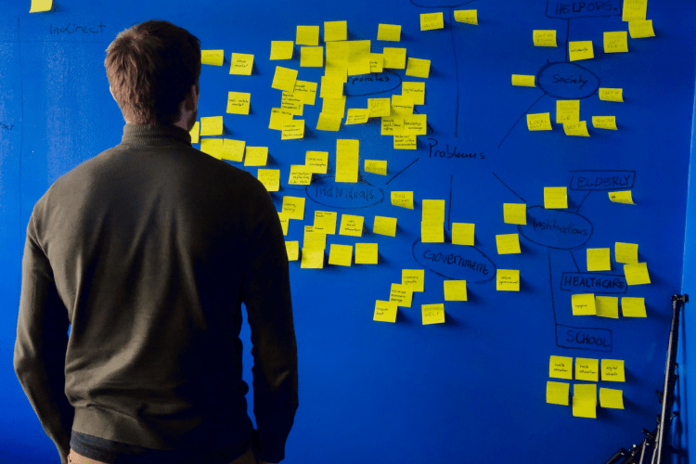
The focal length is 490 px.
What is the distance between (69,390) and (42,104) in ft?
5.42

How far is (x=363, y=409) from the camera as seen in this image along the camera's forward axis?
1.99 m

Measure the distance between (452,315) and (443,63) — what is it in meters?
0.98

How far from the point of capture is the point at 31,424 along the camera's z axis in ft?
7.17

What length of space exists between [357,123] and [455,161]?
0.41 metres

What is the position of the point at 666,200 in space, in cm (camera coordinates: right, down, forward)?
(117, -11, 179)

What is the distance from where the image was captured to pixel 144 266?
88 centimetres

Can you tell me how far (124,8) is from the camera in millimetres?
2070

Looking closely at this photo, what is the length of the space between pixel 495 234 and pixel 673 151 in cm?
70

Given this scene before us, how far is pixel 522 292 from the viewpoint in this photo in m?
1.88

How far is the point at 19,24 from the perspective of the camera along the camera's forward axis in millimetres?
2117

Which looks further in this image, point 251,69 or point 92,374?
point 251,69

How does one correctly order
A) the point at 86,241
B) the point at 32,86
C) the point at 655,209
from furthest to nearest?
the point at 32,86, the point at 655,209, the point at 86,241

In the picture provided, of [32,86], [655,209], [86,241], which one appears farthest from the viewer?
[32,86]

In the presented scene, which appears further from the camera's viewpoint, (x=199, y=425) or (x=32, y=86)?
(x=32, y=86)

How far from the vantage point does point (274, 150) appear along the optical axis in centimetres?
200

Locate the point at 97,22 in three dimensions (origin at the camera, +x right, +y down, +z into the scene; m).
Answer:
(-1.07, -0.90, 2.08)

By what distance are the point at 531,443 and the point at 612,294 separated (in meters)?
0.65

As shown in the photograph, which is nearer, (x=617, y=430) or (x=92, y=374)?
(x=92, y=374)

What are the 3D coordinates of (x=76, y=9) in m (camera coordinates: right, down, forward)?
(-1.17, -0.95, 2.09)

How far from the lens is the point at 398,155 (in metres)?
1.93

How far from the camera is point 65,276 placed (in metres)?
0.91

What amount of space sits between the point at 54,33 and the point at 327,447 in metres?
2.11
